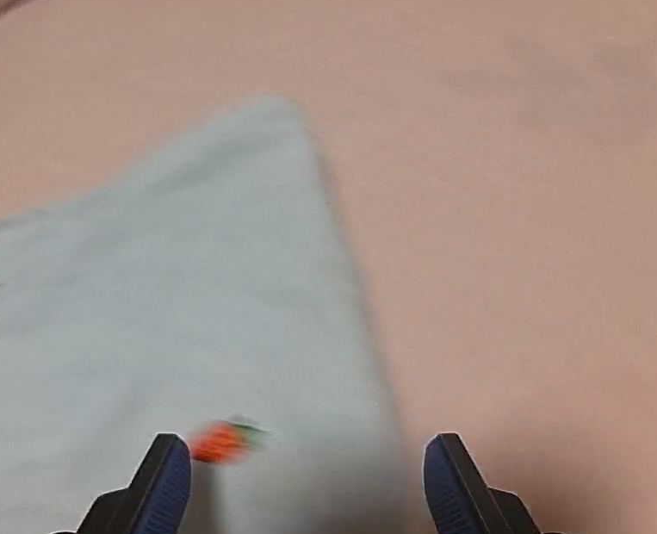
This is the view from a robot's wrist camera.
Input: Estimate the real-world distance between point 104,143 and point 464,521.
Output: 257mm
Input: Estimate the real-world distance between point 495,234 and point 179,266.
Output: 117mm
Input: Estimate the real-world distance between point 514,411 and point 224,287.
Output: 107mm
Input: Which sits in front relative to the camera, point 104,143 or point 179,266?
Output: point 179,266
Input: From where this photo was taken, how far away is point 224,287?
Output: 189mm
